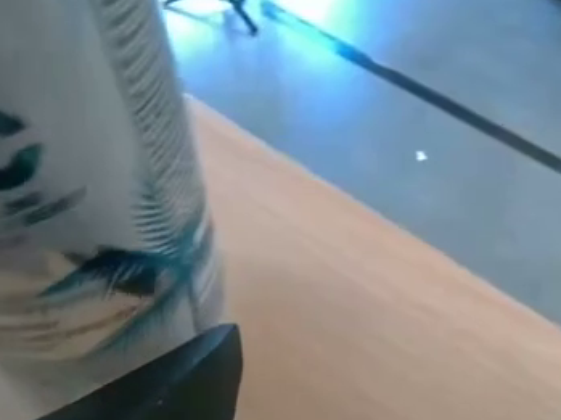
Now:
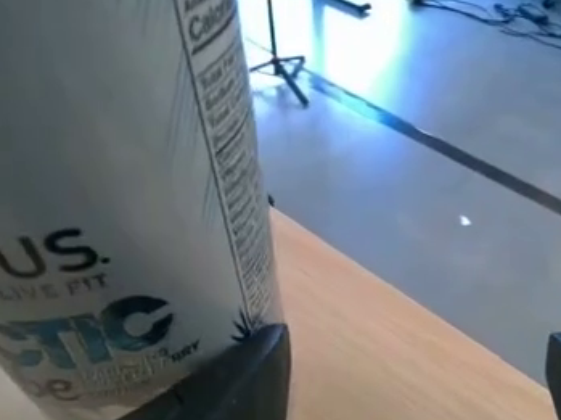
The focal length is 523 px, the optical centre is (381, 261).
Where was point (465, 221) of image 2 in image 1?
[421, 156]
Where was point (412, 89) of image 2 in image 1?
[368, 17]
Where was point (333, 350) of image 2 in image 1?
[271, 253]
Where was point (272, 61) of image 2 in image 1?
out of view
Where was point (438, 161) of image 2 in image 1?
[395, 94]
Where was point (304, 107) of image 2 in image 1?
[253, 34]
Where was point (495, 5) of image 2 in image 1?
out of view
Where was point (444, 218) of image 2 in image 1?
[401, 153]
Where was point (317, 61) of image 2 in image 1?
out of view
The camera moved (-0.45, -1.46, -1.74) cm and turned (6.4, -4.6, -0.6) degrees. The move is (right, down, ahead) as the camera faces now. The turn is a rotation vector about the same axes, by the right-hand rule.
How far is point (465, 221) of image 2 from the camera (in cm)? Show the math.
Same point in image 1: (421, 156)
Lens distortion: small
With the camera's turn undone = (421, 156) rotated by (-6.4, 4.6, 0.6) degrees = (463, 216)
Disparity in y = 216 - 221 = -5 px, too small to triangulate
Estimated depth ≈ 176.2 cm
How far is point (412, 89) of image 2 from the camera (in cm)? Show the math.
Same point in image 1: (368, 17)
Lens distortion: small
With the camera's turn undone = (368, 17) rotated by (-6.4, 4.6, 0.6) degrees = (412, 85)
Disparity in y = 85 - 89 = -4 px, too small to triangulate
Estimated depth ≈ 234.9 cm
